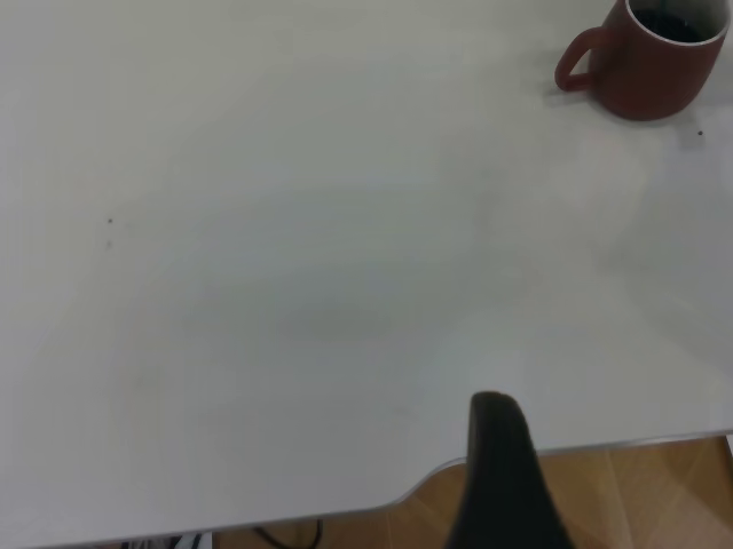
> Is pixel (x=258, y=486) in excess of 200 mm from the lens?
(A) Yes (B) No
(A)
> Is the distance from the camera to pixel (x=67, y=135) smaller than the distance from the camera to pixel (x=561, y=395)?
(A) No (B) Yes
(A)
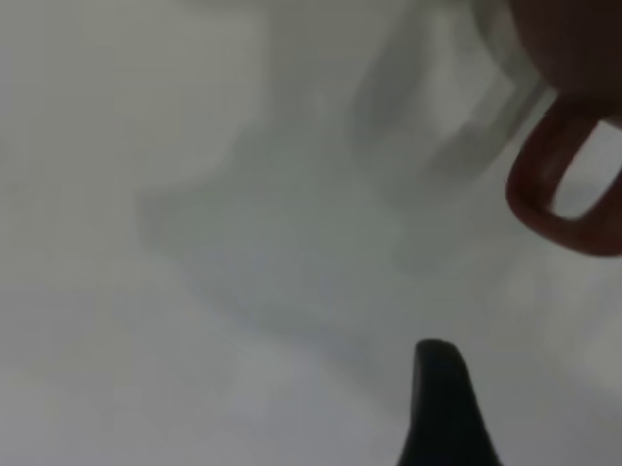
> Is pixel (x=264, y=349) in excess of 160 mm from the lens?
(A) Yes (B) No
(A)
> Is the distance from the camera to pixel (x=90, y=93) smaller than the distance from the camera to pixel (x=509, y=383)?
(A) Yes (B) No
(A)
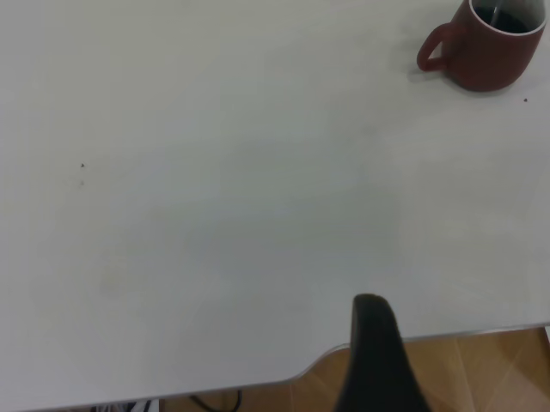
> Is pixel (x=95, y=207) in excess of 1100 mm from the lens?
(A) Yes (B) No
(B)
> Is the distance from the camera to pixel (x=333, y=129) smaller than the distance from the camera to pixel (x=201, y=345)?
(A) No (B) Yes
(A)
